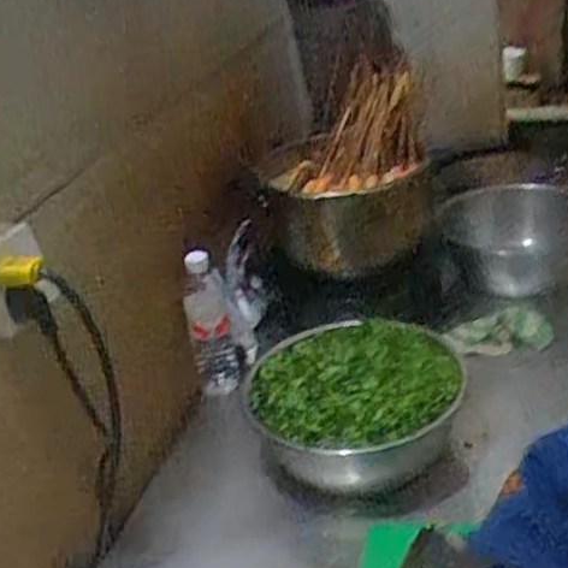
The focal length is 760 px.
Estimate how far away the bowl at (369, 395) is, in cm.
105.2
